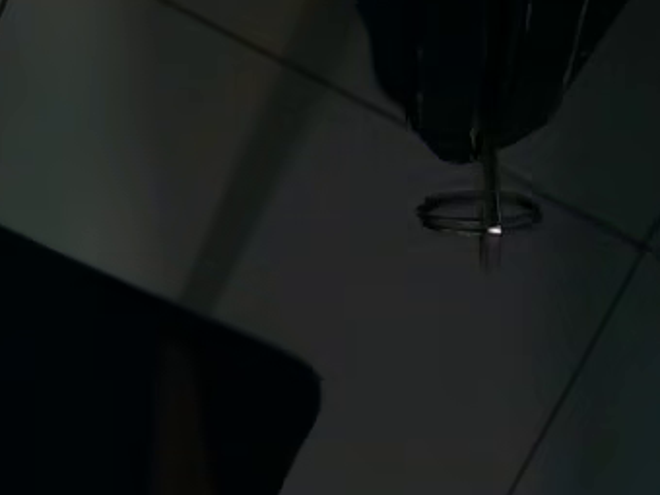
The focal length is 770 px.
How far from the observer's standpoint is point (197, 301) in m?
0.74

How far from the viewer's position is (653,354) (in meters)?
0.74

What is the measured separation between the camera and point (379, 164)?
2.294ft

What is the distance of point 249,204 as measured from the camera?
0.71 m

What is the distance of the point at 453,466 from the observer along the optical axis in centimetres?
78.0

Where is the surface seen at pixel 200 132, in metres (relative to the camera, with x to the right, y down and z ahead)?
(-0.114, -0.102, 0.700)

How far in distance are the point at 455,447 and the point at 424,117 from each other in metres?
0.72

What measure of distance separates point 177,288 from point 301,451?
20.5 centimetres

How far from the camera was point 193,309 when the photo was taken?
29.14 inches

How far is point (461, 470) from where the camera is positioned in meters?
0.78

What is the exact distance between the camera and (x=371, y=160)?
0.70 meters

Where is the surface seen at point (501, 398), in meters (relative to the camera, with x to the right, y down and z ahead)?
(0.172, 0.151, 0.758)

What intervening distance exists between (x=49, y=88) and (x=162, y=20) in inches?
4.58

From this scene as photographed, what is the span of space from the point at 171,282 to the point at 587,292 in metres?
0.39

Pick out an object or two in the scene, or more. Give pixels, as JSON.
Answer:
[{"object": "keys", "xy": [470, 220]}]
